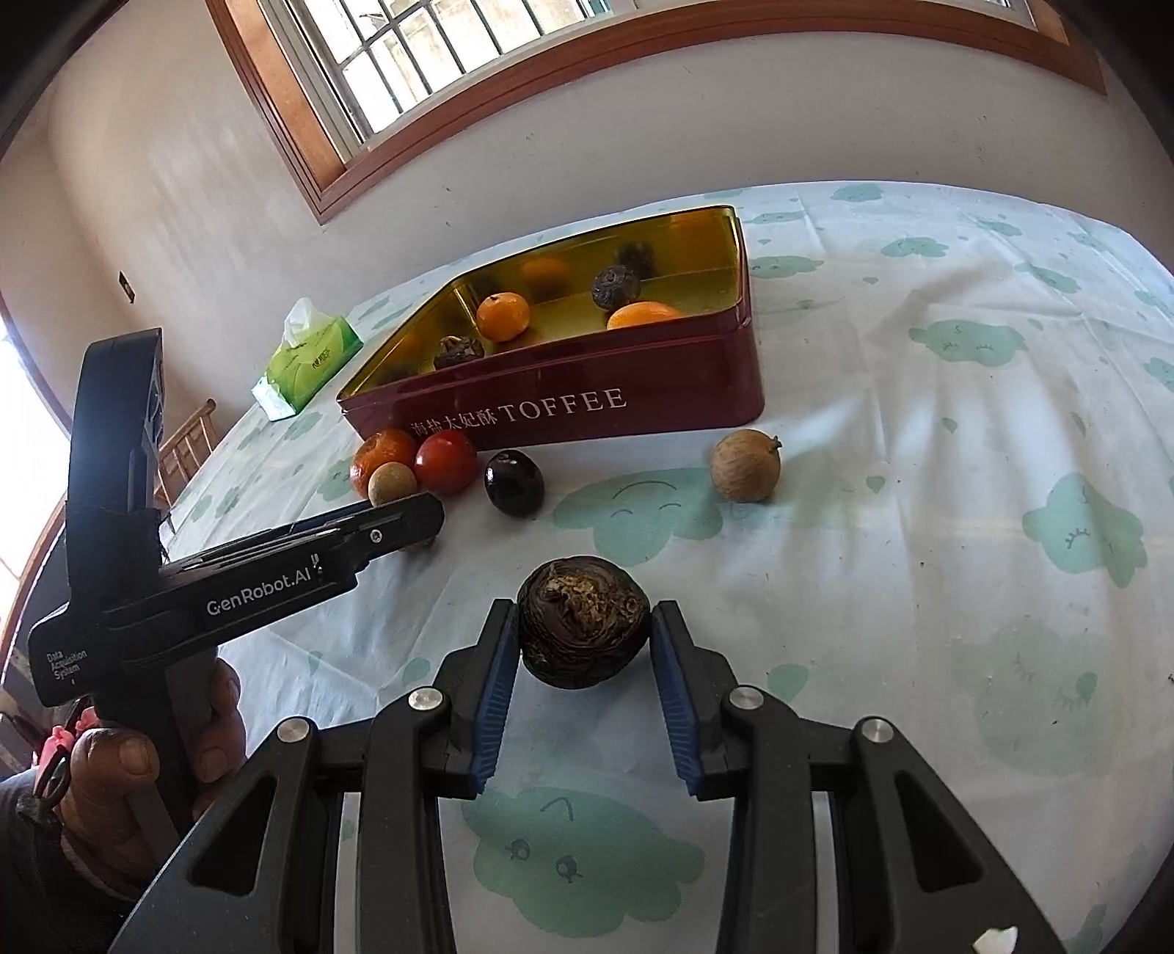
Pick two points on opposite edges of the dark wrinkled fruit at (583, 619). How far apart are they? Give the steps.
Actual size ≈ 3.6 cm
Edge pixels: (582, 556), (585, 687)
Apparent size = sqrt((585 - 582)^2 + (687 - 556)^2) = 131 px
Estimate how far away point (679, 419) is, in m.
0.19
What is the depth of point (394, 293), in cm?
68.2
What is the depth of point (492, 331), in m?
0.31
